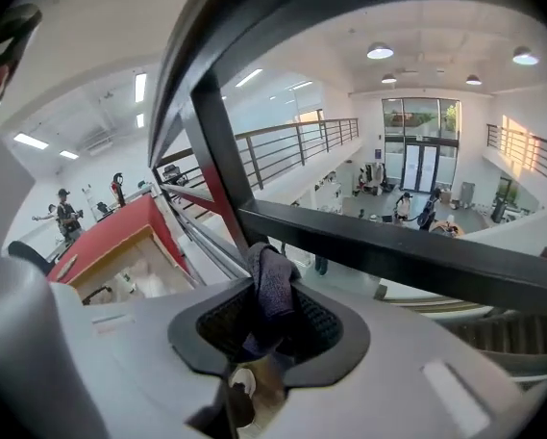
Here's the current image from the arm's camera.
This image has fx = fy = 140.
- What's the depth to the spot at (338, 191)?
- Maybe 4.545 m.
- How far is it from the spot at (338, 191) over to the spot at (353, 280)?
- Around 2.791 m.
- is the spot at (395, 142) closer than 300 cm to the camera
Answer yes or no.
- no
